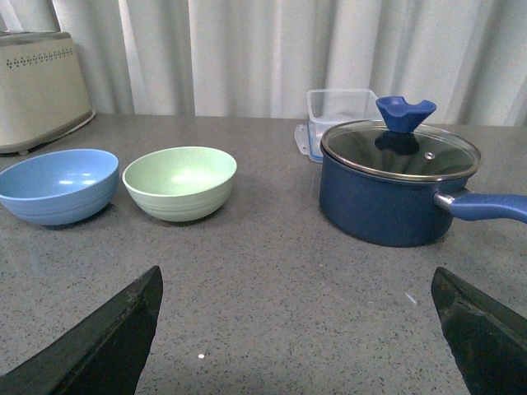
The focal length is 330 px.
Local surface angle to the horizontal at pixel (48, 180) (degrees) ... 53
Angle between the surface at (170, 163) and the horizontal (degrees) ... 70
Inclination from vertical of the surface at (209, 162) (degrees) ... 18
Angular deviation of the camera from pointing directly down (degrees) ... 60
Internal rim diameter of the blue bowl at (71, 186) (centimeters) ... 12.7
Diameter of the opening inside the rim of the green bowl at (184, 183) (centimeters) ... 12.9
